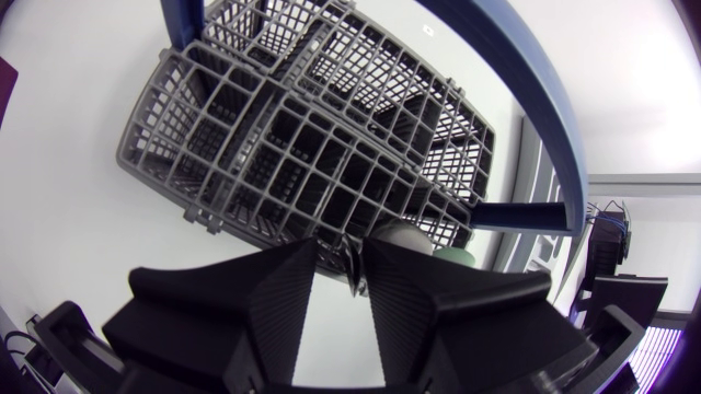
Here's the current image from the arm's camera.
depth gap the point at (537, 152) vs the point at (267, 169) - 0.118 m
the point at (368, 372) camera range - 0.263 m
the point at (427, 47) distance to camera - 0.306 m
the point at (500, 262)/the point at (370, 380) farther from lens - the point at (500, 262)
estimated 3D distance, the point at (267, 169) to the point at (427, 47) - 0.277 m
